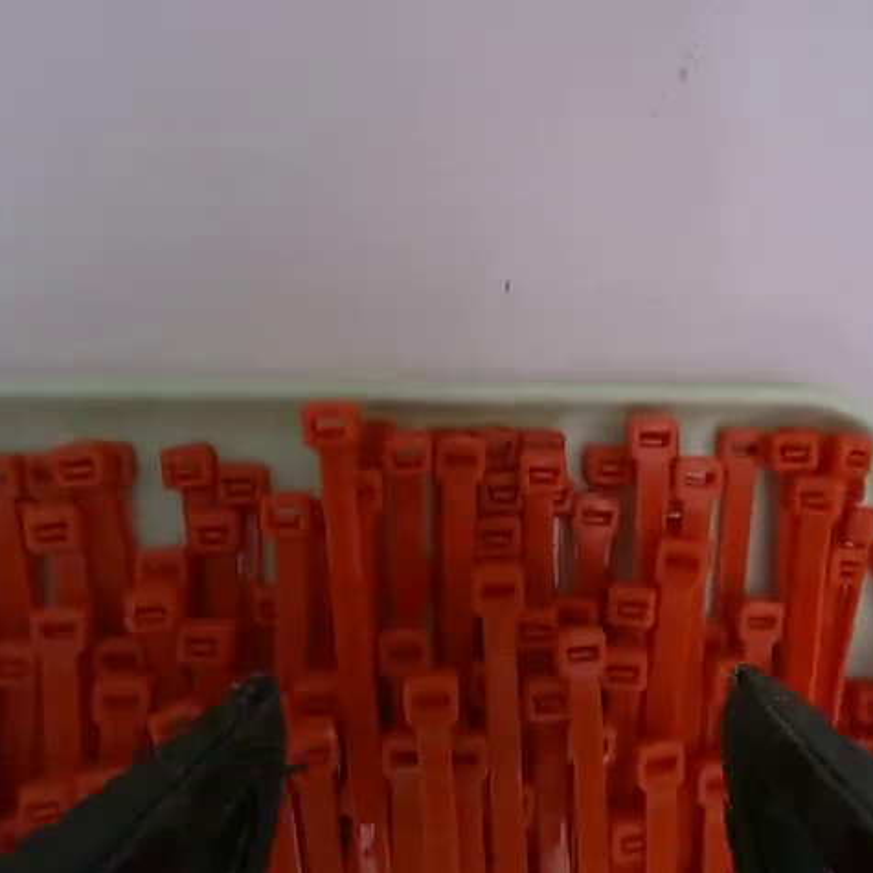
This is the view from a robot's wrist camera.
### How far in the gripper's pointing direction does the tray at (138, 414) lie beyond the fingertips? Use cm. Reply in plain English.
The tray at (138, 414) is 5.5 centimetres ahead.

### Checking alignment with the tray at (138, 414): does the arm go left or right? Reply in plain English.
The tray at (138, 414)? left.

